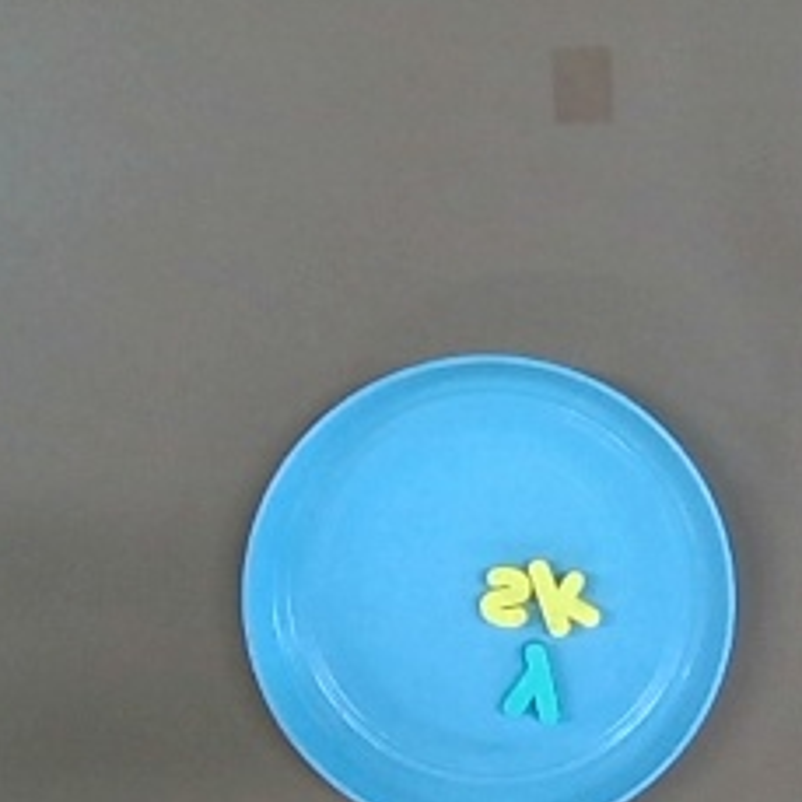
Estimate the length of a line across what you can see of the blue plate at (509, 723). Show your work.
Real span ~ 19.8 cm
Edges: (243, 598), (733, 598)
Span in the image = 733 - 243 = 490 px
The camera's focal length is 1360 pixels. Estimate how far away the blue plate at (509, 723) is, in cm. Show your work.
Depth = focal length * real span / span in the image = 1360 * 19.8 / 490 = 55.0 cm
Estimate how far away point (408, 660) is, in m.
0.567
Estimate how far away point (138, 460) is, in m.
0.569
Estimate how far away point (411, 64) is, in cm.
55.1
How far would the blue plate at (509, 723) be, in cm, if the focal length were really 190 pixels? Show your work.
Depth = focal length * real span / span in the image = 190 * 19.8 / 490 = 7.7 cm
